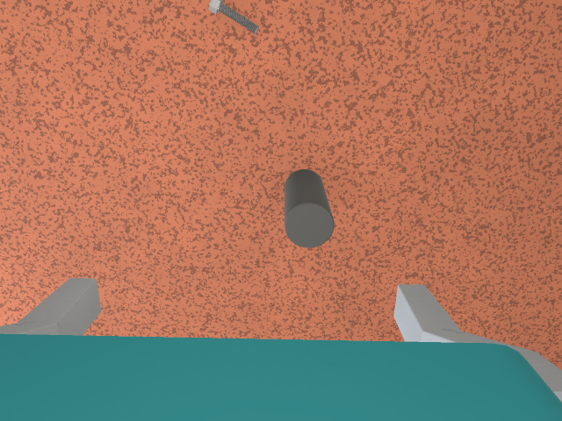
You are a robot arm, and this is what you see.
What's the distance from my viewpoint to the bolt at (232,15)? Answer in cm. 26.1 cm.
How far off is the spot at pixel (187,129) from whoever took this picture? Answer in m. 0.296 m.
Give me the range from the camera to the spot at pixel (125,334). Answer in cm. 36.5 cm.
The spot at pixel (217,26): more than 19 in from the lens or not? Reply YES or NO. NO.
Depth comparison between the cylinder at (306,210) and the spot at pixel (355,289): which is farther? The spot at pixel (355,289).
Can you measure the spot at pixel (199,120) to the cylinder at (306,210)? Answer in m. 0.114 m.
